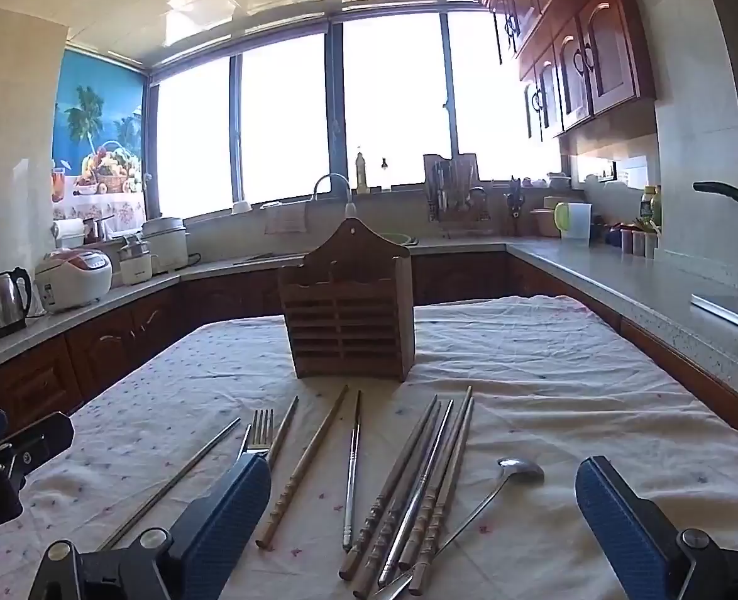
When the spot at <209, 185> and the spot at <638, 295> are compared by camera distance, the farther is the spot at <209, 185>.
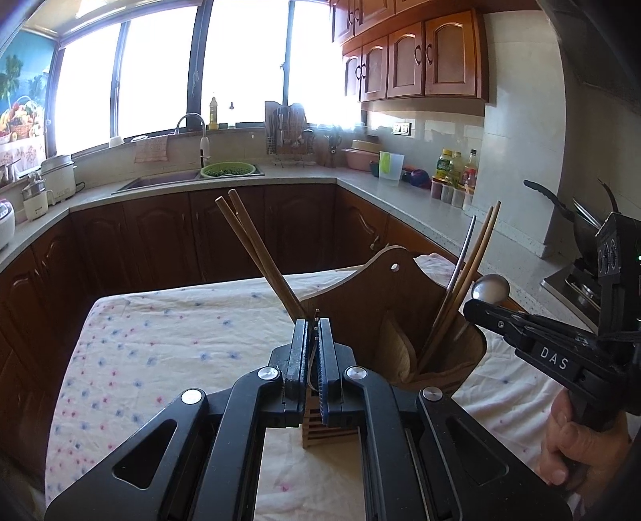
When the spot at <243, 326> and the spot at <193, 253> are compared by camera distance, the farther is the spot at <193, 253>.
